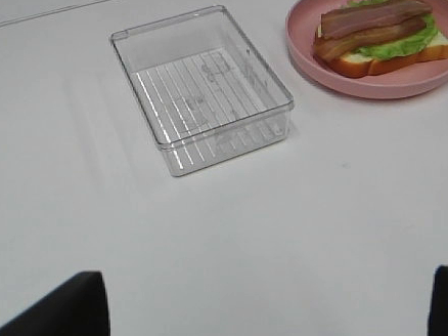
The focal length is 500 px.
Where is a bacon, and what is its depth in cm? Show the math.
Location: (343, 22)
Edge pixels: (321, 27), (424, 2)
Size in the image = √((424 − 321)² + (27 − 2)²) = 106 px
Real size ≈ 12.2 cm
Depth = focal length × real size ÷ size in the image = 500 × 12.2 ÷ 106 = 57.5 cm
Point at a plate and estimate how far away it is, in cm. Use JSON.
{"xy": [413, 80], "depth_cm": 54.7}
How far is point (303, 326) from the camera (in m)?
0.376
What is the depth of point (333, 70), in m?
0.559
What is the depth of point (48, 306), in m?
0.097
